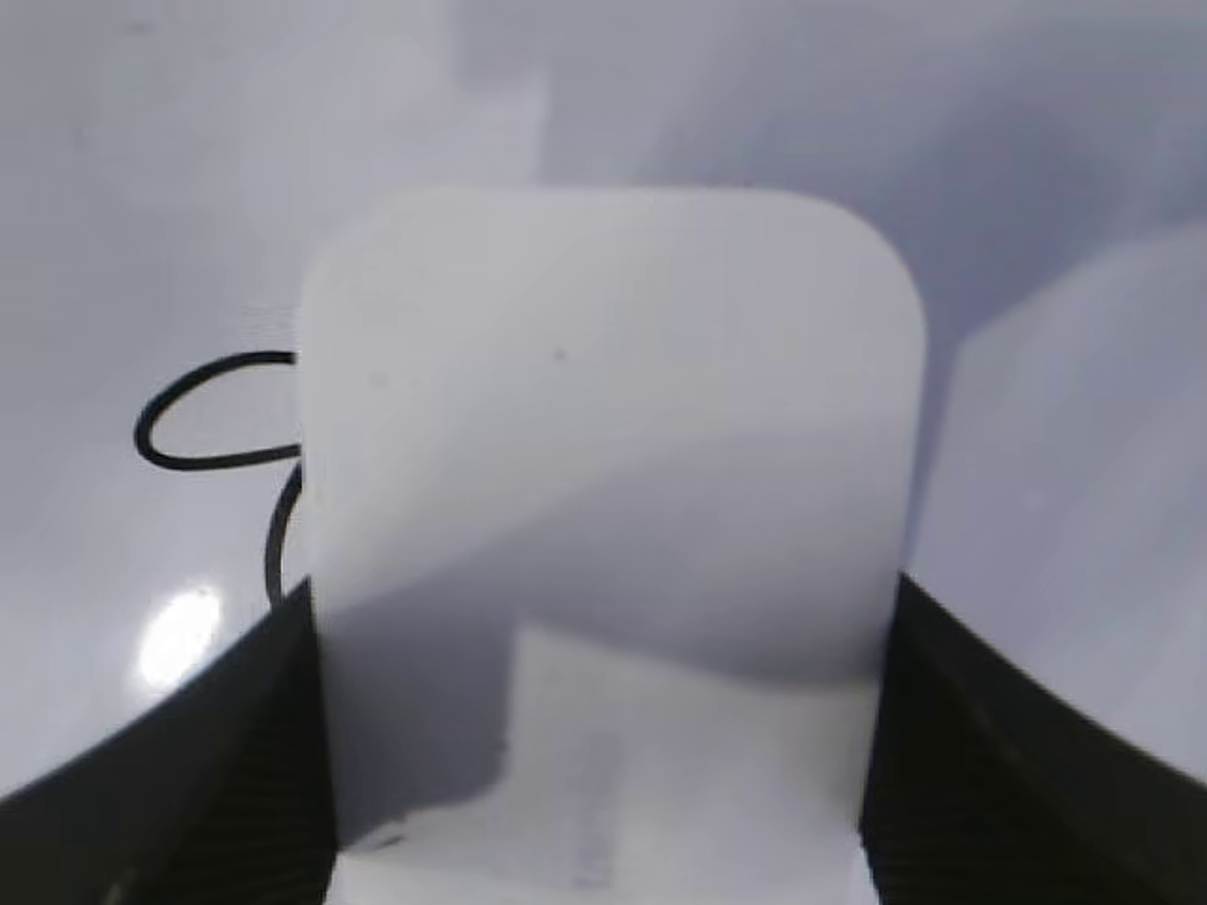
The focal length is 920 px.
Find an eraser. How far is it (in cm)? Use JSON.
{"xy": [604, 434], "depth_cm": 9.4}
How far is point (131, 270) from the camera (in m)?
0.153
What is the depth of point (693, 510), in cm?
9.6
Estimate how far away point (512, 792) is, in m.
0.106
